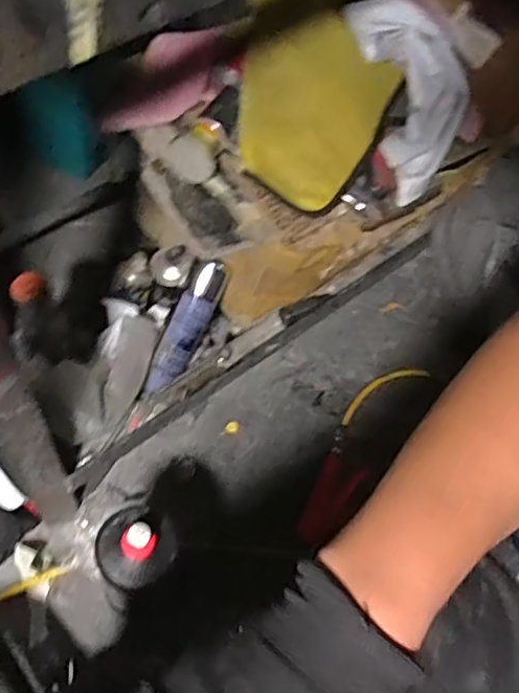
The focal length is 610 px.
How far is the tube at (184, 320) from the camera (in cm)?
79.9
